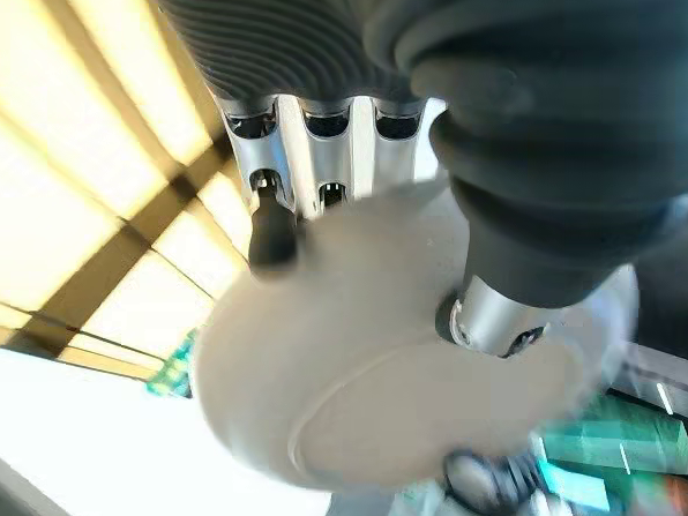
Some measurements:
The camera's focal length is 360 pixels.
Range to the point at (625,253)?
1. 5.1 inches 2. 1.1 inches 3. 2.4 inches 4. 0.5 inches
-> 3.
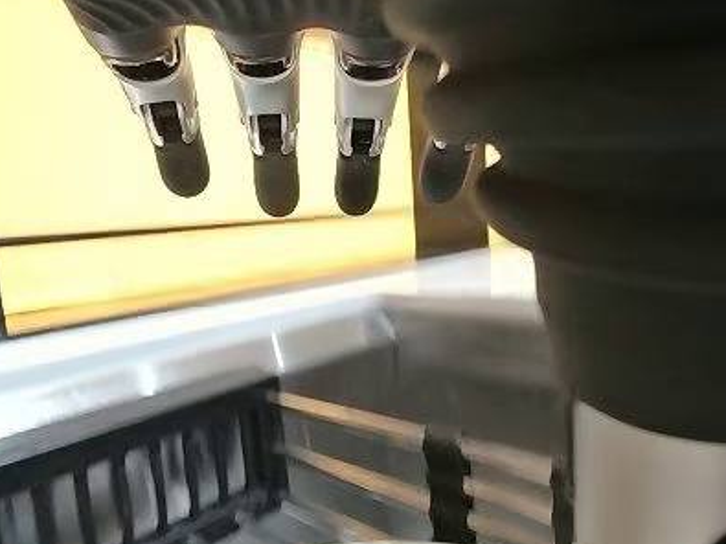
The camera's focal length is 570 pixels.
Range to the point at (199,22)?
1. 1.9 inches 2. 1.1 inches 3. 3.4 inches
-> 3.
